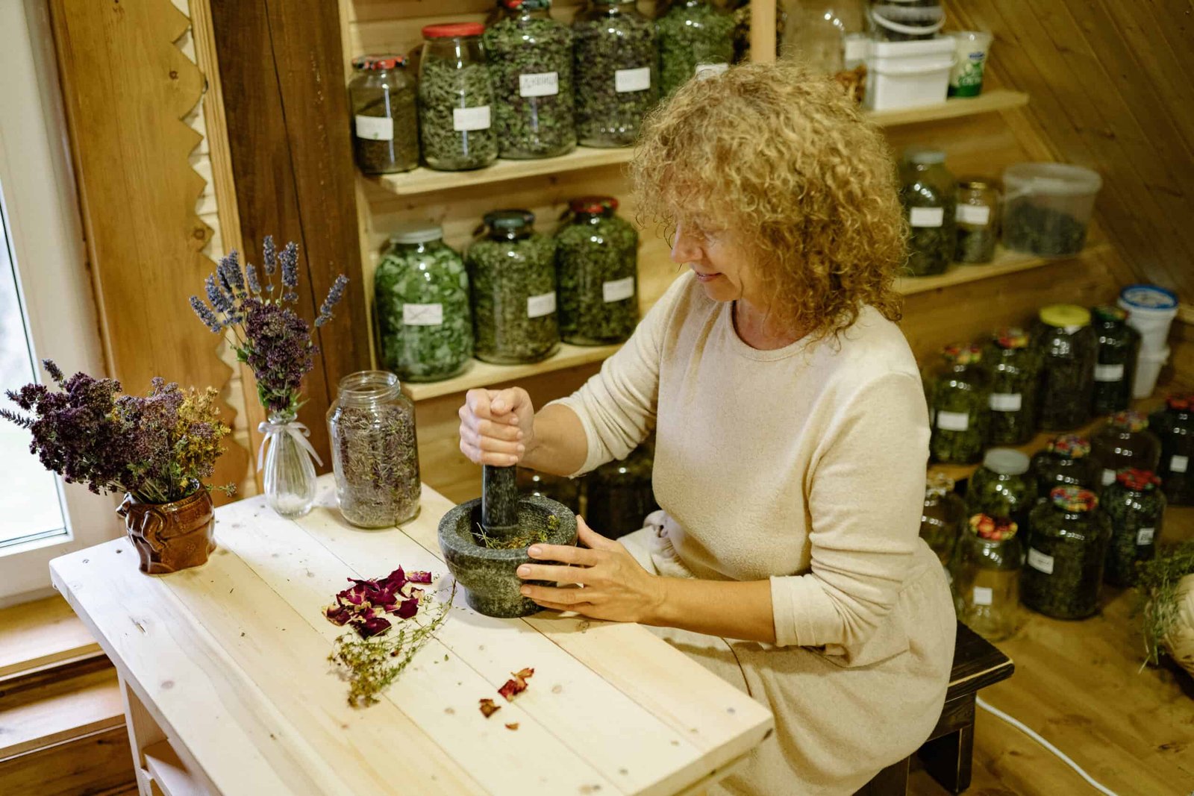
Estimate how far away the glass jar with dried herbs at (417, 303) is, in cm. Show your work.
Opposite edges: (414, 224), (428, 382)
Physical size ~ 29.8 cm
Size in the image = sqrt((428 - 414)**2 + (382 - 224)**2) = 159 px
Focal length ~ 1130 px
Distance from the camera = focal length * physical size / size in the image = 1130 * 29.8 / 159 = 211.8 cm
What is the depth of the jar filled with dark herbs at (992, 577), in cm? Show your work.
Opposite edges: (991, 516), (988, 640)
Physical size ~ 28.4 cm
Size in the image = sqrt((991 - 988)**2 + (640 - 516)**2) = 124 px
Distance from the camera = focal length * physical size / size in the image = 1130 * 28.4 / 124 = 258.8 cm
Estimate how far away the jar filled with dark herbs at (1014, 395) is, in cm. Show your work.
Opposite edges: (1009, 329), (1015, 445)
Physical size ~ 29.9 cm
Size in the image = sqrt((1015 - 1009)**2 + (445 - 329)**2) = 116 px
Distance from the camera = focal length * physical size / size in the image = 1130 * 29.9 / 116 = 291.3 cm
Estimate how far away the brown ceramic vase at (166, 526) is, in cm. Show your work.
Opposite edges: (118, 514), (213, 514)
Physical size ~ 13.2 cm
Size in the image = 213 - 118 = 95 px
Distance from the camera = focal length * physical size / size in the image = 1130 * 13.2 / 95 = 157.0 cm
